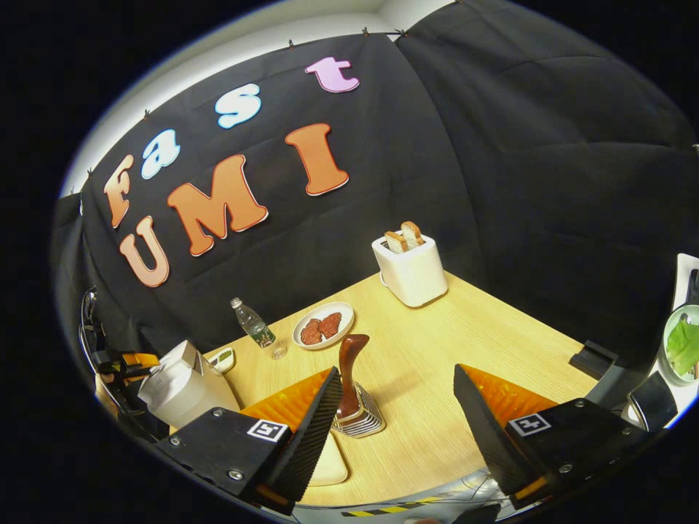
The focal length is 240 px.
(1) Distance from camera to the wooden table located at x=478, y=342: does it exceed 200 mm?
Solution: Yep
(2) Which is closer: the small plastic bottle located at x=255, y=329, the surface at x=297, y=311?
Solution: The small plastic bottle located at x=255, y=329
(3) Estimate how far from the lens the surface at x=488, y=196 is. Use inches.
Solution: 29.5 in
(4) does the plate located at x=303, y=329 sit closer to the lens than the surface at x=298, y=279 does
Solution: Yep
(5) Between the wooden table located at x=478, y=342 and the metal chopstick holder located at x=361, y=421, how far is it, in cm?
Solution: 26.1 cm
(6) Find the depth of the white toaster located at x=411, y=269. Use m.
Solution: 0.512 m
